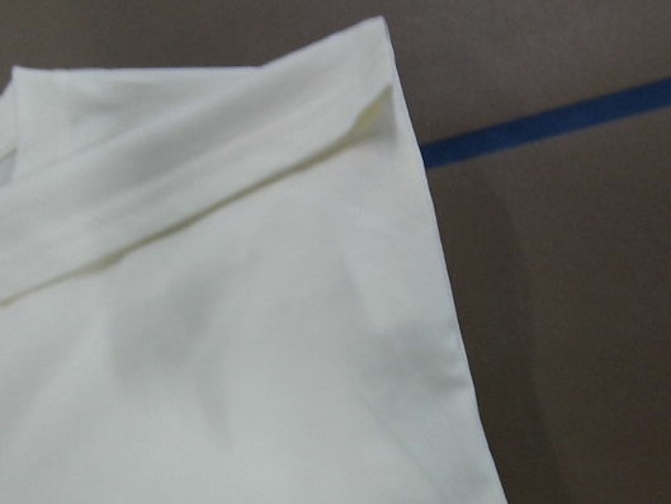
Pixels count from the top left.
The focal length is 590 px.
From the lens, the spot at (562,354) is about 20.7 centimetres away.
Along the camera's viewing axis, the spot at (149,60) is 25.3 centimetres out.
Measured from the camera, the spot at (650,326) is 20.0 centimetres away.
When the spot at (282,60) and the spot at (661,484) are compared by distance to the camera, the closer is the spot at (661,484).
